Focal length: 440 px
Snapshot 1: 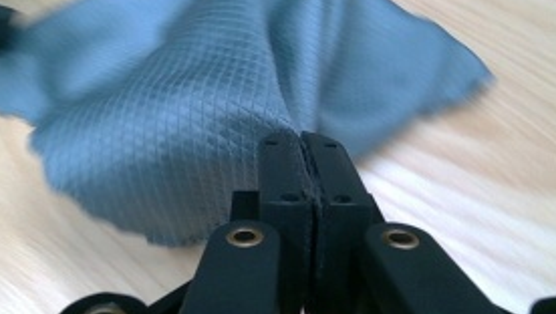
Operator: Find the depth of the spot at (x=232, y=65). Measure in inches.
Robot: around 4.4 inches
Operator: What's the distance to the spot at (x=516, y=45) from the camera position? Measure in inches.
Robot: around 8.0 inches
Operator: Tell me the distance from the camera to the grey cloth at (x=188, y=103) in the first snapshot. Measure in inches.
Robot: around 4.1 inches
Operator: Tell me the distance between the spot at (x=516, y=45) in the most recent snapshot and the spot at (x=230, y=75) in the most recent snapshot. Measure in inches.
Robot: around 6.1 inches
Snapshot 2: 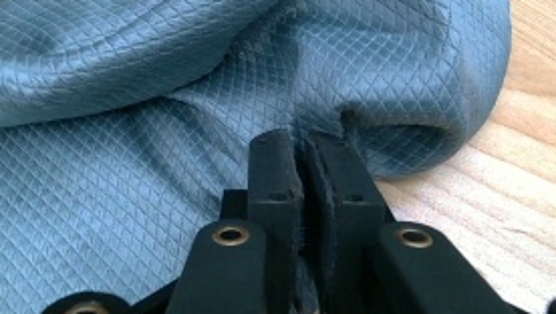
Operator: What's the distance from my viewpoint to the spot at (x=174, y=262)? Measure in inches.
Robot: around 3.5 inches
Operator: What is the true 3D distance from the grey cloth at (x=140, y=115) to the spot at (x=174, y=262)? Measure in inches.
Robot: around 1.4 inches
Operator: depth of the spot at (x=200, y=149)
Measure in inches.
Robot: around 3.9 inches
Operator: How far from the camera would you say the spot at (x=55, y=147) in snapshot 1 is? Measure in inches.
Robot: around 4.2 inches
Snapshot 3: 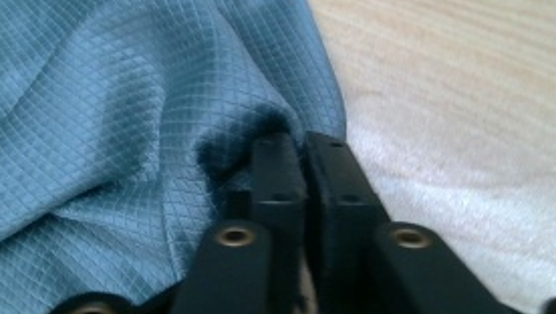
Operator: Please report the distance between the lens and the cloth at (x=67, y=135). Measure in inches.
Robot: around 4.2 inches
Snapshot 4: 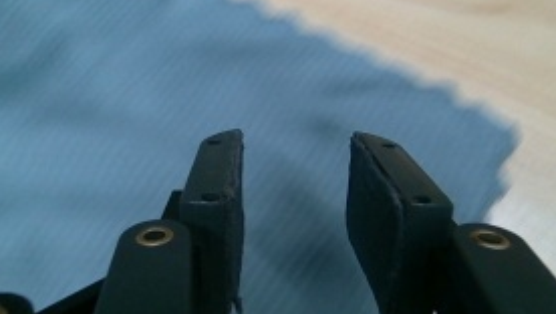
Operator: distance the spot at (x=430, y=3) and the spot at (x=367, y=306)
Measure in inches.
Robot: around 4.1 inches
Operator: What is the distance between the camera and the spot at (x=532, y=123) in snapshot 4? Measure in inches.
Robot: around 5.4 inches
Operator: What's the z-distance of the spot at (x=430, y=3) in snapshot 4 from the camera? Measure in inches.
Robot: around 6.0 inches
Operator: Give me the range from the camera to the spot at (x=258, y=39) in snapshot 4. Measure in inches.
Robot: around 5.7 inches
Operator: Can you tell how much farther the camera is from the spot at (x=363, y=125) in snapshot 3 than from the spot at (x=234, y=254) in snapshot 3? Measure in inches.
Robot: around 2.4 inches
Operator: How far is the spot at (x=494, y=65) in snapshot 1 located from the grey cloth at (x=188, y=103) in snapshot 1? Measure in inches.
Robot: around 6.0 inches
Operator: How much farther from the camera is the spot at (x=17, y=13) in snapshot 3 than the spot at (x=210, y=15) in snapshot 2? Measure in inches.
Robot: 2.8 inches
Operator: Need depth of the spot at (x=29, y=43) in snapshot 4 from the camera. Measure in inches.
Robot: around 5.6 inches
